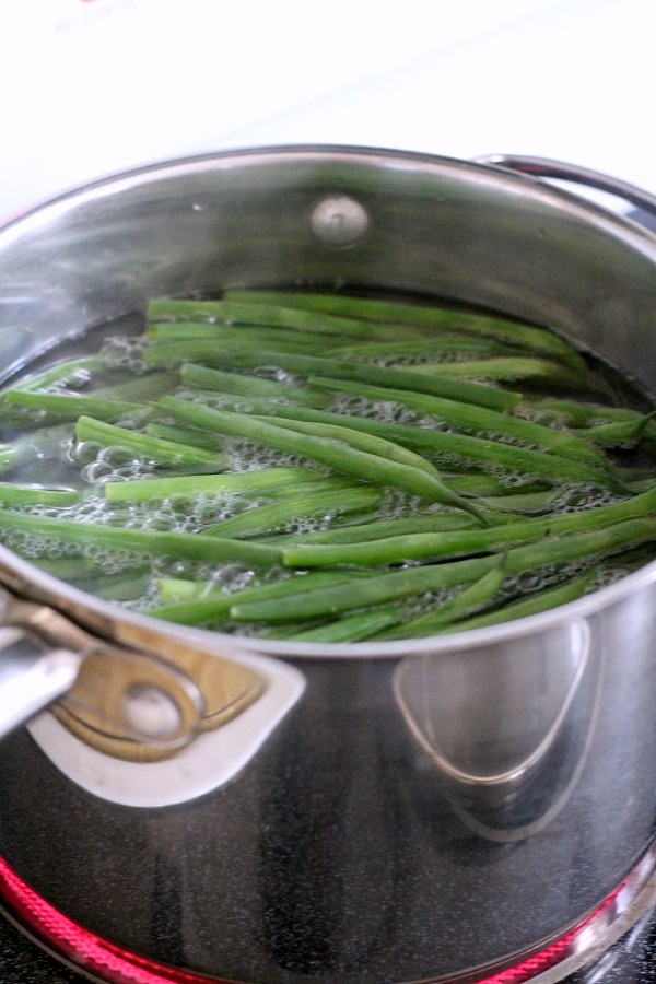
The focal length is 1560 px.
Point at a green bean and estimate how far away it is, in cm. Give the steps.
Position in the image: (453, 448)
Endpoints: (243, 402), (623, 488)
Apparent span = sqrt((623 - 243)**2 + (488 - 402)**2) = 390 px
Real span ~ 11.6 cm
Distance = focal length * real span / apparent span = 1560 * 11.6 / 390 = 46.4 cm
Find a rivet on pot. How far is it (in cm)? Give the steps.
Position in the image: (151, 712)
Endpoints: (127, 690), (174, 735)
Apparent span = sqrt((174 - 127)**2 + (735 - 690)**2) = 65 px
Real span ~ 1.3 cm
Distance = focal length * real span / apparent span = 1560 * 1.3 / 65 = 31.2 cm
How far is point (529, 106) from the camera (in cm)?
62.6
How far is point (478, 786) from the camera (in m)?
0.33
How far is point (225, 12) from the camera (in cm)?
50.4
